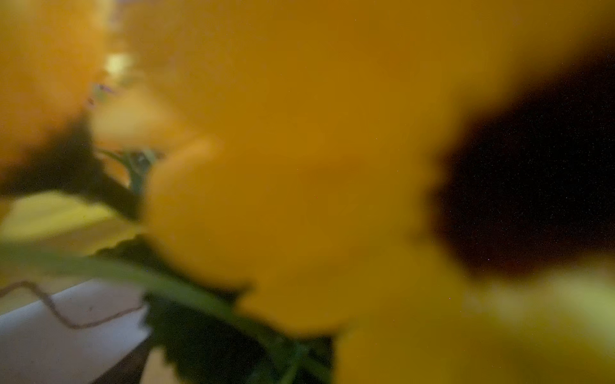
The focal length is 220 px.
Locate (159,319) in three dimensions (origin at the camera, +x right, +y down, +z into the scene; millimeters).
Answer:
(-44, 36, 63)

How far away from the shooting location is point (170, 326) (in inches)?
2.47

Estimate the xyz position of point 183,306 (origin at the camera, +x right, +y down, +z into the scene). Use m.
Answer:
(-0.037, 0.032, 0.063)

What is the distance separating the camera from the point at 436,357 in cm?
6.8

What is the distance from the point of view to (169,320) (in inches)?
2.47

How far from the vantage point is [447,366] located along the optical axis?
0.219ft

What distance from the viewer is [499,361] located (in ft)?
0.207

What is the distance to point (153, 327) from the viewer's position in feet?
0.204

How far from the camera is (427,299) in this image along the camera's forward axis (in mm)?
74

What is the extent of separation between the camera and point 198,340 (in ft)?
0.207

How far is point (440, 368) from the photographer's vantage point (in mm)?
67
